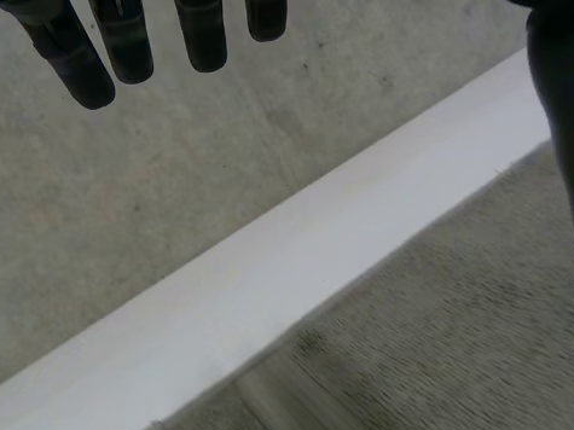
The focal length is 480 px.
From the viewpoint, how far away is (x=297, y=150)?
27.54 inches

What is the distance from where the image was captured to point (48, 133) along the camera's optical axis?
57.3cm

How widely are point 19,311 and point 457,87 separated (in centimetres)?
73.3

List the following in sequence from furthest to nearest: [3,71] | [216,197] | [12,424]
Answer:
1. [216,197]
2. [3,71]
3. [12,424]

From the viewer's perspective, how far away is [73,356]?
0.543 meters

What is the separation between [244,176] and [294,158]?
0.264ft

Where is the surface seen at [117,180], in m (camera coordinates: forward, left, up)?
(0.608, 0.218, 0.044)

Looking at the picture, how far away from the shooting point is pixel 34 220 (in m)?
0.576

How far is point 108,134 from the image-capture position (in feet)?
1.965

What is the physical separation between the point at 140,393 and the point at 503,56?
787mm

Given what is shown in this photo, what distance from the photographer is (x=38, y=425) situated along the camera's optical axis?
42.2cm

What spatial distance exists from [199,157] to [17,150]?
221 millimetres

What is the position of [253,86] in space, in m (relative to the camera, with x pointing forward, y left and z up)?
(0.665, 0.047, 0.179)

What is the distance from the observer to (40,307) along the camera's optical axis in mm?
588

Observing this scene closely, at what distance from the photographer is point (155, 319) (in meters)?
0.521

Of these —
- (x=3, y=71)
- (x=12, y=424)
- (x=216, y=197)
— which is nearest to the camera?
(x=12, y=424)

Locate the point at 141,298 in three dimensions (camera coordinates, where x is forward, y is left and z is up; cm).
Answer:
(60.9, 18.8, -10.9)

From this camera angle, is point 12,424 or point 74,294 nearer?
point 12,424

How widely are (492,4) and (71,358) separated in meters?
0.838

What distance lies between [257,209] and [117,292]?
222 mm

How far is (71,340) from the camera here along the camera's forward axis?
1.966 feet

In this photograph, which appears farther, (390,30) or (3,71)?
(390,30)
